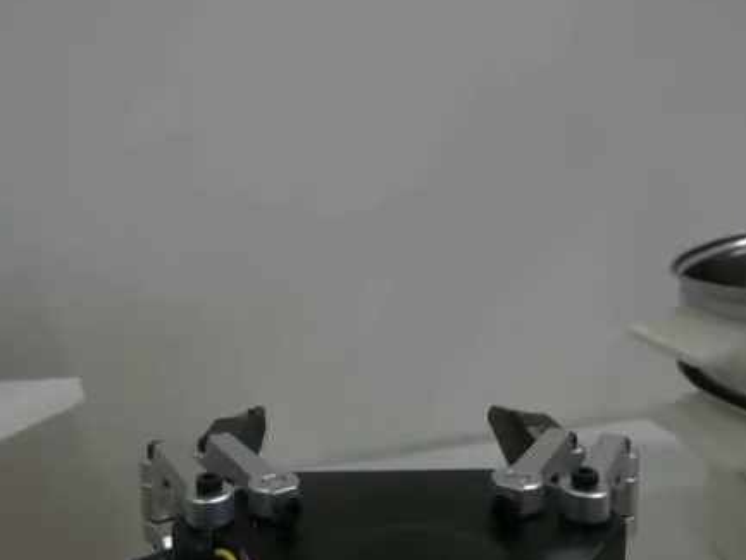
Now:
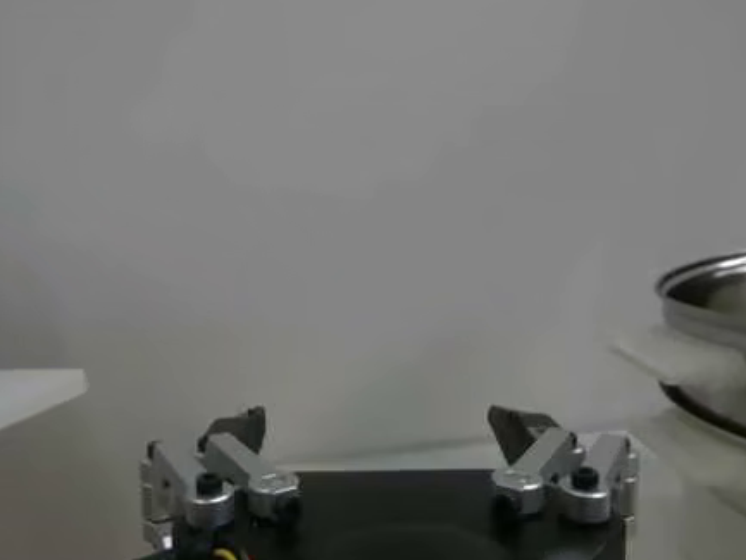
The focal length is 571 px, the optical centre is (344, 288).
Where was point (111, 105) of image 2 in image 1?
[100, 107]
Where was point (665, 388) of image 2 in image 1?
[688, 371]
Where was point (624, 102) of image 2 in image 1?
[624, 85]
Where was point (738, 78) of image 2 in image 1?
[738, 56]
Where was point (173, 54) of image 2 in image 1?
[162, 52]
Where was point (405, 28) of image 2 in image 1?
[398, 17]
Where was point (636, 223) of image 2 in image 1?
[640, 207]
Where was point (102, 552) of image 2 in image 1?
out of view
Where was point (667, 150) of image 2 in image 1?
[669, 133]
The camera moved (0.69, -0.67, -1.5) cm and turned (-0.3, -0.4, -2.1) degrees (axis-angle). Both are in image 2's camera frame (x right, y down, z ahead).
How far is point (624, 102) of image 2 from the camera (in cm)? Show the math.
Same point in image 1: (624, 85)
Lens distortion: small
Corrected for the turn = (624, 85) rotated by (0.3, 0.4, 2.1) degrees = (637, 91)
Disparity in x = 637 - 624 = 13 px
Pixels from centre = 637 - 344 = 293 px
Depth = (focal length * move right - pixels from centre * move ahead) / disparity = (571 * 0.69 - 293 * (-1.5)) / 13 = (393.99 - (-439.5)) / 13 = 833.49 / 13 = 64.1 cm
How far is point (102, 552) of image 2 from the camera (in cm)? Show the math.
Same point in image 1: out of view, so can't triangulate
Depth by eye: about 82.7 cm
